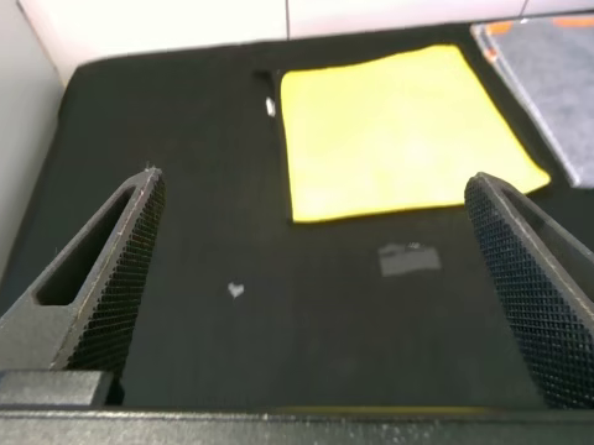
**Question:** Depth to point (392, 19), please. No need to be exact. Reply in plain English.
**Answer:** About 66 centimeters.

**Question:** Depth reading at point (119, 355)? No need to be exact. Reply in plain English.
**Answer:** Its depth is about 9 centimeters.

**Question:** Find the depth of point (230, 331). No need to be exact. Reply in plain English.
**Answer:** Roughly 37 centimeters from the viewpoint.

